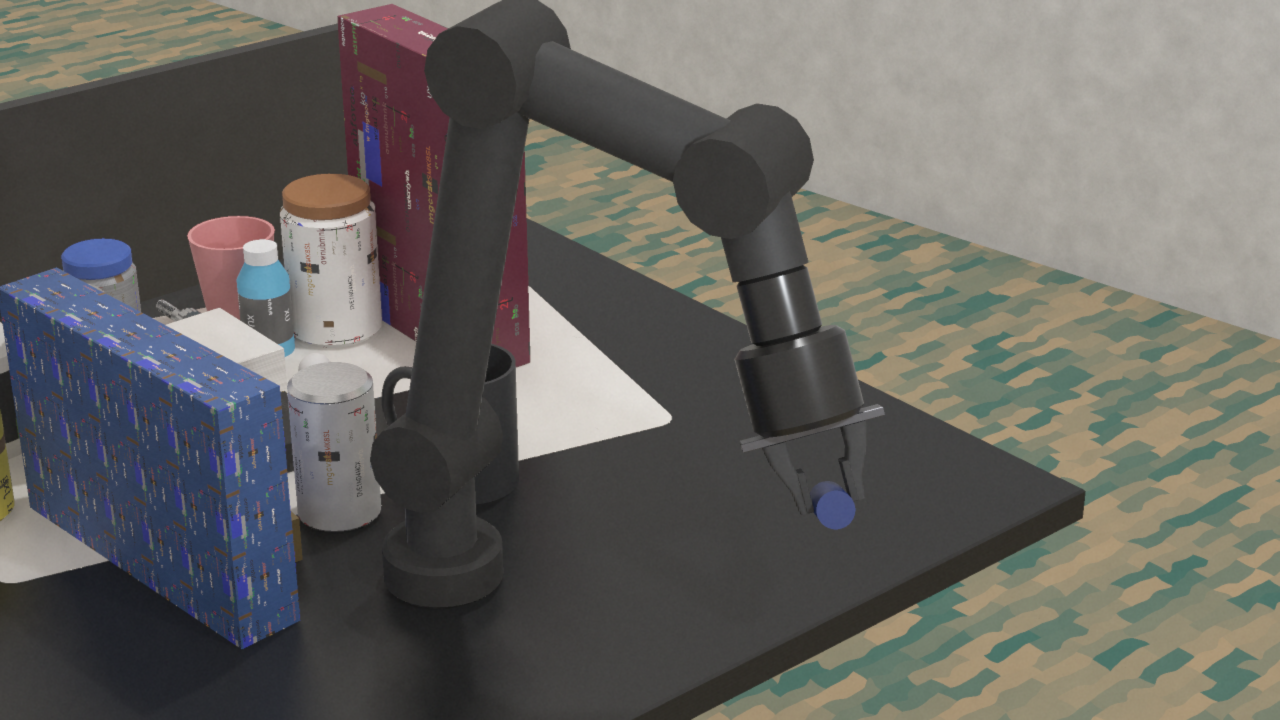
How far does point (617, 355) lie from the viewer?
1973mm

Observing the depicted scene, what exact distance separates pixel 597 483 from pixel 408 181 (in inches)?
13.82

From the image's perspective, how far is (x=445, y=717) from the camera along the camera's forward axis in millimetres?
1476

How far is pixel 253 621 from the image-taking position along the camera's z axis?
1.548m

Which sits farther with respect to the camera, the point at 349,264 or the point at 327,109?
the point at 327,109

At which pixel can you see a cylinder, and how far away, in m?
(832,505), 1.417 m

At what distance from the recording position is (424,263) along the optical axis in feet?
6.371

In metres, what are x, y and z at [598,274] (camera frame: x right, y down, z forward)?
(-0.041, -0.085, 2.134)

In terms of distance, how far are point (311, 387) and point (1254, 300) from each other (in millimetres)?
2582

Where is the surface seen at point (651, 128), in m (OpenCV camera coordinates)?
(0.007, -0.150, 1.398)

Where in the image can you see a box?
[154,453]

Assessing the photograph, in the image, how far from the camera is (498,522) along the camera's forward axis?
1.708m

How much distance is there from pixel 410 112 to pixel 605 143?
20.24 inches

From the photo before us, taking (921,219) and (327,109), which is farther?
(921,219)

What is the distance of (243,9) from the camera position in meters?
5.575

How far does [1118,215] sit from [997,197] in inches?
10.41

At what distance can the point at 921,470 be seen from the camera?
178.1cm

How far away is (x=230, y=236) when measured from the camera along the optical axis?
80.48 inches

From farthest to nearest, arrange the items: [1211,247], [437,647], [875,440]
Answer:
[1211,247] → [875,440] → [437,647]
